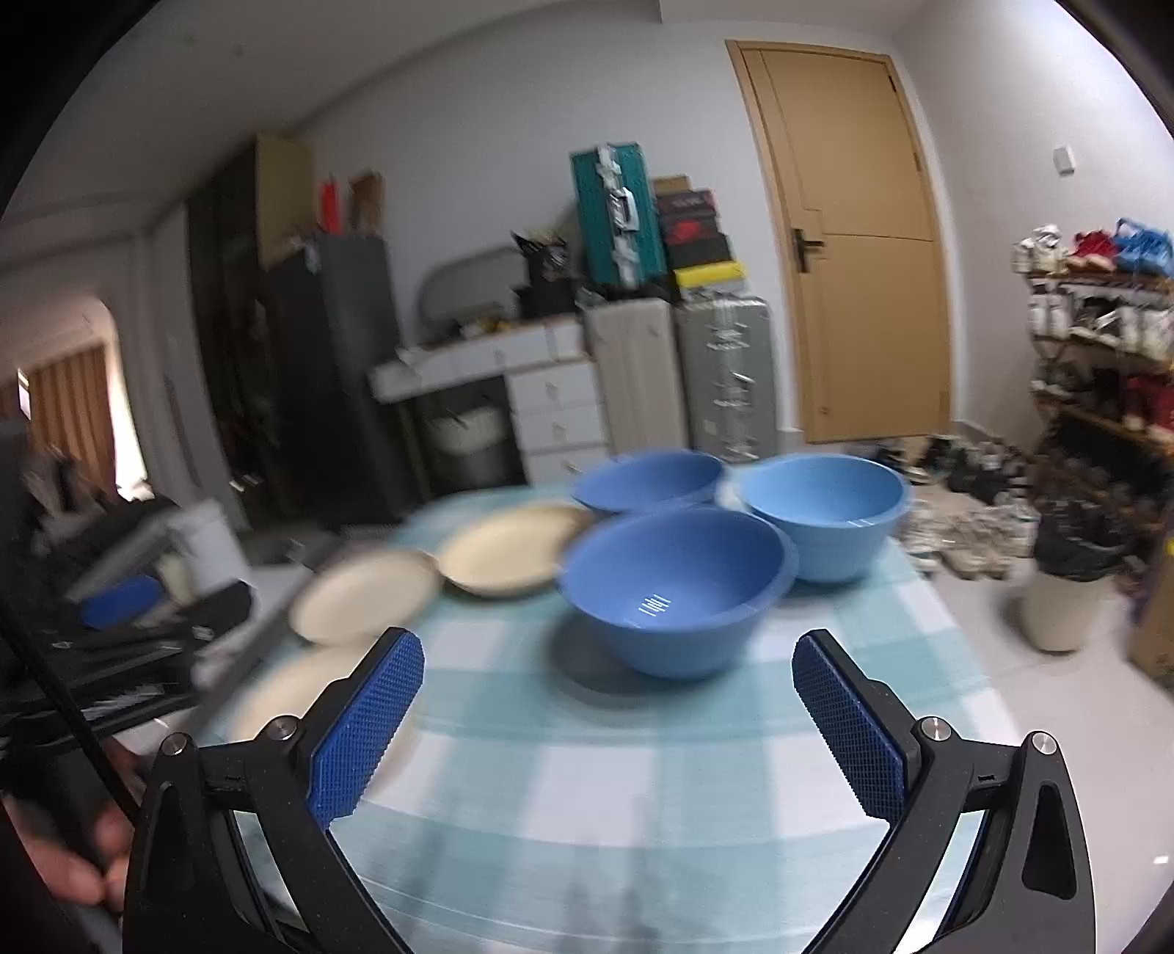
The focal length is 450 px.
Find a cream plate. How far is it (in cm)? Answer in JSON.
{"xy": [511, 551], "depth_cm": 53.4}
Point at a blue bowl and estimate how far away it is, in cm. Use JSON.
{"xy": [674, 588], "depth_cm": 36.7}
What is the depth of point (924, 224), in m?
1.477
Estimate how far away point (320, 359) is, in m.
1.598
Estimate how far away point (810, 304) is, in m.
1.773
